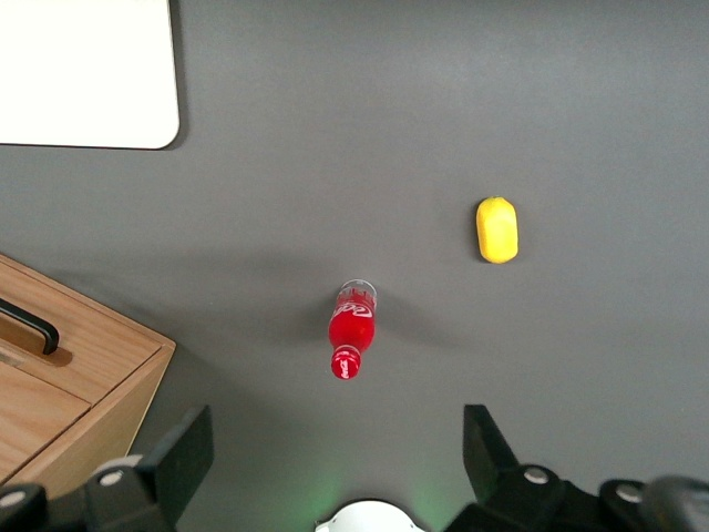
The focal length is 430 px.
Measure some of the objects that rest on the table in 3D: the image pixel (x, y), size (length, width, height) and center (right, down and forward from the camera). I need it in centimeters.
red soda bottle: [352, 324]; [4.8, 4.0, 18.5]; [0.0, 6.1, 49.1] cm

